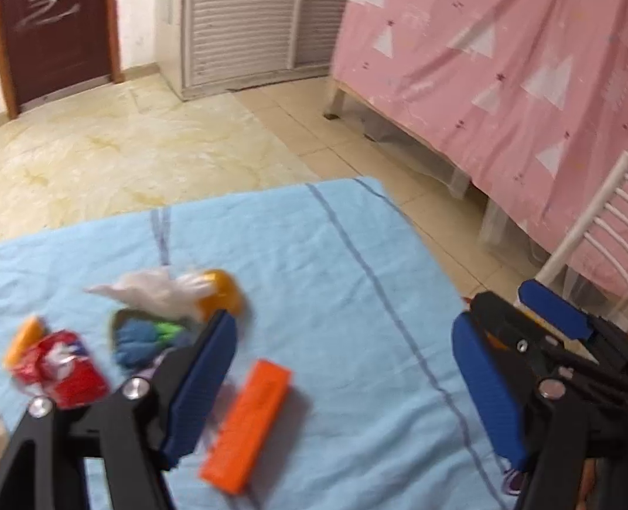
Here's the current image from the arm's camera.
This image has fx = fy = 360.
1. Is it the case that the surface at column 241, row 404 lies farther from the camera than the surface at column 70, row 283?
no
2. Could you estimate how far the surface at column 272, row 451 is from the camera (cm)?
20.8 centimeters
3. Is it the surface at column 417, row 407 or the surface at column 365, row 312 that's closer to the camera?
the surface at column 417, row 407
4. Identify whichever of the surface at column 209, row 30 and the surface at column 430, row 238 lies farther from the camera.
the surface at column 209, row 30
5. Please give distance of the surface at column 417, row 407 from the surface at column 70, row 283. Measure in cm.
29.8 centimeters
